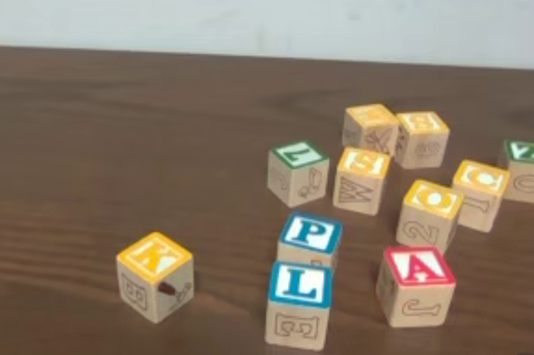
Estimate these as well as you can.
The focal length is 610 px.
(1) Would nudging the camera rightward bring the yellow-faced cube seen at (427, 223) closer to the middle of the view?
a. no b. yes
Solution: b
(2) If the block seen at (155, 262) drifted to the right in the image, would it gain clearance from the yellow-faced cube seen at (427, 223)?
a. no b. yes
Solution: a
